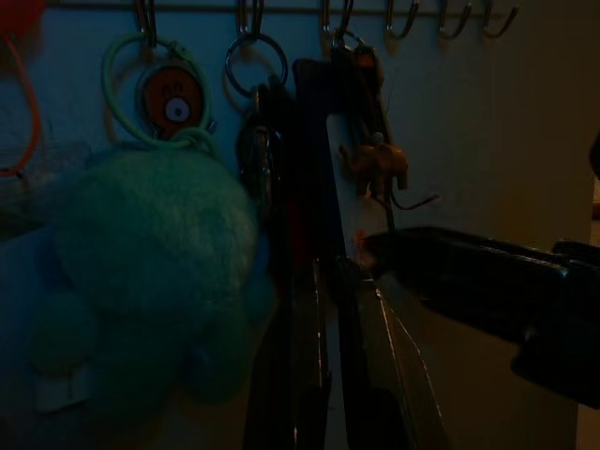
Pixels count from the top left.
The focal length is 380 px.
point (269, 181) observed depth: 0.151 m
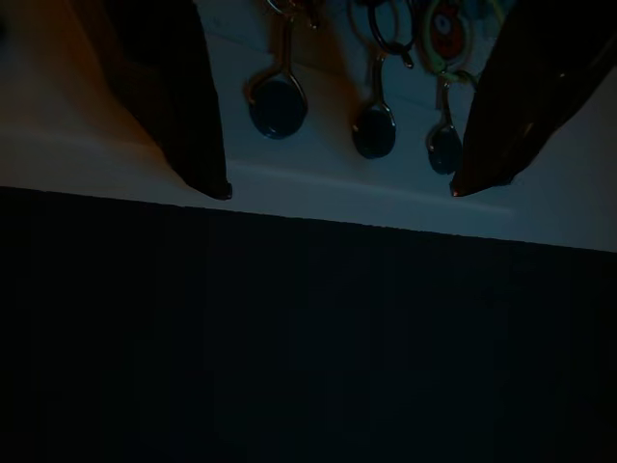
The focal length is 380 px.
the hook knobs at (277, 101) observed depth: 0.122 m
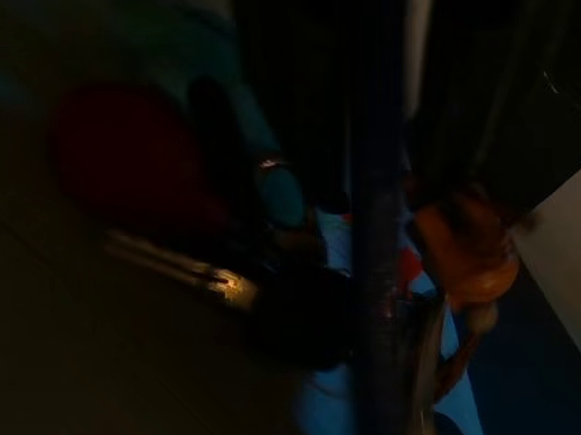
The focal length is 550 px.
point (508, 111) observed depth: 0.073 m
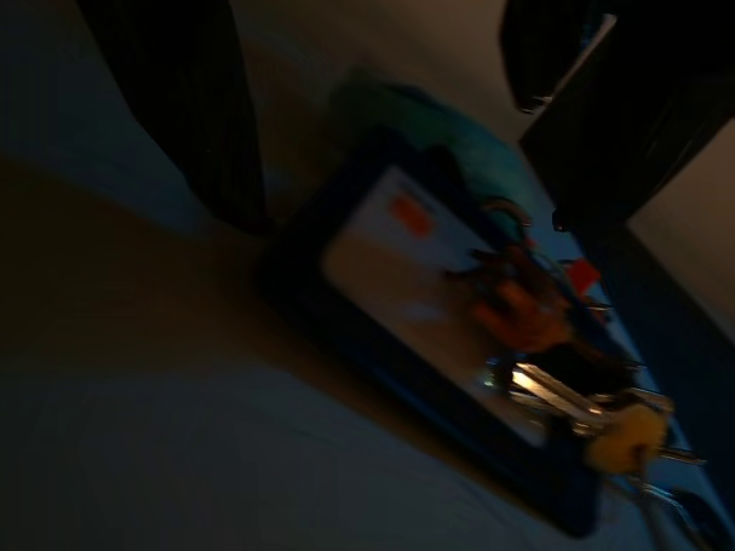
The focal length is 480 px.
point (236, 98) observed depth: 0.076 m
